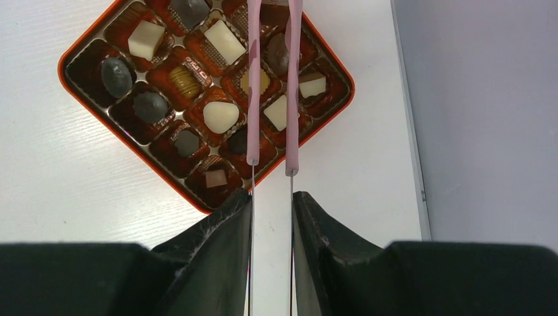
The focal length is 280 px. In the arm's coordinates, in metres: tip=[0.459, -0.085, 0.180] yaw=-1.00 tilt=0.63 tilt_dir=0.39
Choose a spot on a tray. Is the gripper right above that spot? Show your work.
Tray: pixel (185, 49)
Where the gripper would land: (256, 139)
Gap right in the image ≈ -0.064 m
Gap up in the image ≈ 0.084 m
Image right, in the arm's axes = (cos(yaw), sin(yaw)) = (cos(-1.00), sin(-1.00)) = (0.540, -0.841)
Image up, in the arm's axes = (-sin(yaw), cos(yaw)) = (0.841, 0.540)
Move = gap right × image right + gap up × image up = -0.064 × (0.540, -0.841) + 0.084 × (0.841, 0.540) = (0.036, 0.099) m
Target = tip + move = (0.459, -0.085) + (0.036, 0.099) = (0.495, 0.014) m
Distance to move = √(0.036² + 0.099²) = 0.105 m
Lined up (within 0.02 m)? 0.105 ≥ 0.02, so no
